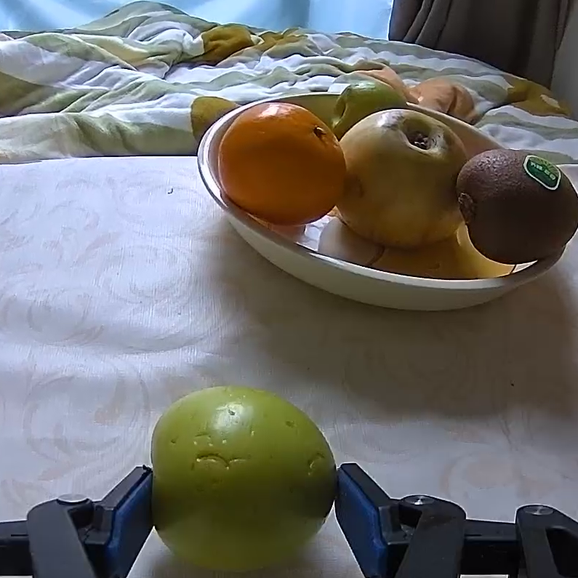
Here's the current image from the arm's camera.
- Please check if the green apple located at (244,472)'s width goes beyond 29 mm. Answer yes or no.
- yes
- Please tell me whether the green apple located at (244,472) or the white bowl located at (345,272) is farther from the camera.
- the white bowl
